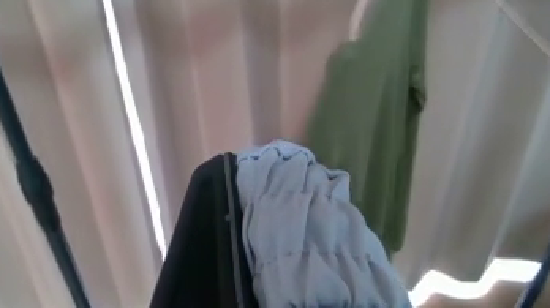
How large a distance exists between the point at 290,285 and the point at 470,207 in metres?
1.220

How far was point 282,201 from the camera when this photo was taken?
0.344 ft

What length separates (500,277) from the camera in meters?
1.416

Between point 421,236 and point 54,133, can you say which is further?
point 421,236

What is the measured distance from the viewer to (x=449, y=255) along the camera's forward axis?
4.380 feet

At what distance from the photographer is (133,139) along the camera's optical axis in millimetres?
863

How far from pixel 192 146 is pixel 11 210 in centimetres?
37.3

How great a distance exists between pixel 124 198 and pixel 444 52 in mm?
619

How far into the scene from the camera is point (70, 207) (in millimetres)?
952

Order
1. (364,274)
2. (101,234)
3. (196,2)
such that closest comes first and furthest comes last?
(364,274), (196,2), (101,234)

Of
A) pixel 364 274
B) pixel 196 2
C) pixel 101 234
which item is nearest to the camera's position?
pixel 364 274

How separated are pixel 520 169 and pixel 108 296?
0.951 meters

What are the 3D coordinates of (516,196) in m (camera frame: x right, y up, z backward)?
(0.525, -0.097, -1.230)

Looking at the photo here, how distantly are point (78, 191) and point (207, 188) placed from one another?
902 mm

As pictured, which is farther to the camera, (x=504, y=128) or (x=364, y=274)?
(x=504, y=128)

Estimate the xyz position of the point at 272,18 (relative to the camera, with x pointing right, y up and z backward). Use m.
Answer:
(-0.009, 0.206, -0.814)

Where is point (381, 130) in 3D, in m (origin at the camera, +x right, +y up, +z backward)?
(0.109, 0.025, -0.579)

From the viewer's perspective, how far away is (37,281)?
1081 mm

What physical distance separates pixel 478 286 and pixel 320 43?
87.4 centimetres

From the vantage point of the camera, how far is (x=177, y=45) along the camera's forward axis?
797mm

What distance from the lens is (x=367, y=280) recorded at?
3.54 inches

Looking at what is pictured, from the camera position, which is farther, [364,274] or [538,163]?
[538,163]

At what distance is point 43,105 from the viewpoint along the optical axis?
815 mm
